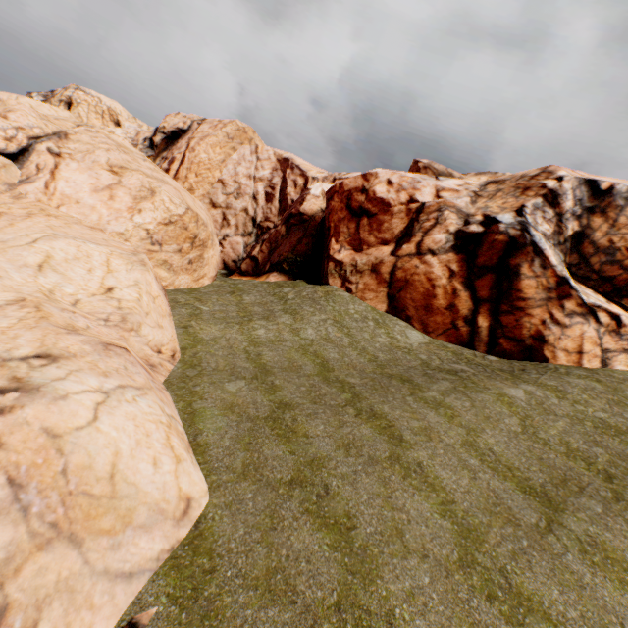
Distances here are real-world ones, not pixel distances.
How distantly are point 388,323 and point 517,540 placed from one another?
15.7 meters

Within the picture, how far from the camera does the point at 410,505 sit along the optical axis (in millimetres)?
8172

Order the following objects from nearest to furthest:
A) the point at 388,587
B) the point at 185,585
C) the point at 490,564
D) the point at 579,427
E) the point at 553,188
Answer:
1. the point at 185,585
2. the point at 388,587
3. the point at 490,564
4. the point at 579,427
5. the point at 553,188

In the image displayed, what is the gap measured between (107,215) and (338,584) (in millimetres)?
23849

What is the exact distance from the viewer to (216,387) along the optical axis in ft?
41.5

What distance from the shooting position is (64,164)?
861 inches

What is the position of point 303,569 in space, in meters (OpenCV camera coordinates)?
(-0.21, 5.13, 6.30)

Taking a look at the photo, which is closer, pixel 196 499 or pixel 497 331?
pixel 196 499

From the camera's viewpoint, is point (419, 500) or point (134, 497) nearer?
point (134, 497)

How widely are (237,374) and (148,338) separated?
3.96 meters

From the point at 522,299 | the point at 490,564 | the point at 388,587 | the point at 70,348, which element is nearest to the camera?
the point at 388,587

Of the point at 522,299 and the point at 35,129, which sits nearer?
the point at 522,299

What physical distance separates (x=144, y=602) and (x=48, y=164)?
2734 cm

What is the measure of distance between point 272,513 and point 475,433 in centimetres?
814

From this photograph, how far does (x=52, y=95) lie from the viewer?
240ft

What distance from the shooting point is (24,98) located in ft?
94.7

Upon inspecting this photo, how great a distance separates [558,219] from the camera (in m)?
21.1

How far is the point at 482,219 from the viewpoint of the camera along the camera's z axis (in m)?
22.0

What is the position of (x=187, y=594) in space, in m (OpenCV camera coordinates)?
(-2.28, 5.06, 5.67)

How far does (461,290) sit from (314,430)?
1585cm

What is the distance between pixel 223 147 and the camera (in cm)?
5844

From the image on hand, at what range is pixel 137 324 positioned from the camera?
494 inches

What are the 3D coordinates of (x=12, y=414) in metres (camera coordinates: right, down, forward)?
(-5.79, 1.93, 6.03)
